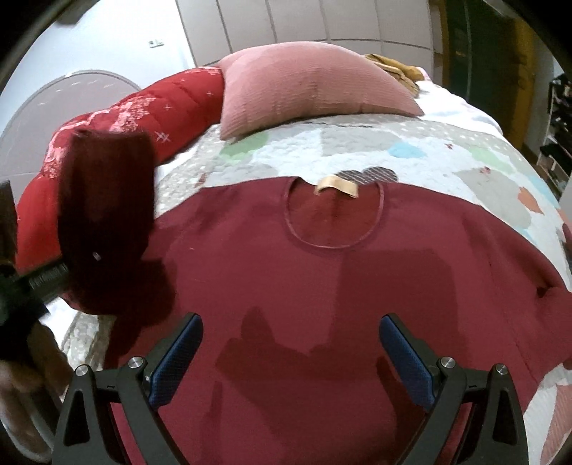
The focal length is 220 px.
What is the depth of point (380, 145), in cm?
26.8
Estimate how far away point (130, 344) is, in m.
0.144
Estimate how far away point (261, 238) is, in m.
0.194
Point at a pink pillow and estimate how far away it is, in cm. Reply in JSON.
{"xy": [315, 79], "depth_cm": 28.9}
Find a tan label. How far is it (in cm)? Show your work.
Position in the image: (336, 186)
Edge pixels: (317, 183), (358, 187)
Size in pixels = √((358 - 317)² + (187 - 183)²) = 41 px
Real size ≈ 4.2 cm
Distance from the camera = focal length × real size / size in pixels = 220 × 4.2 / 41 = 22.5 cm
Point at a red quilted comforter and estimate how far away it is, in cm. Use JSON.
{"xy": [172, 107], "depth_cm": 36.1}
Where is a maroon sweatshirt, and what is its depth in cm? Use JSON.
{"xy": [322, 286], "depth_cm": 15.5}
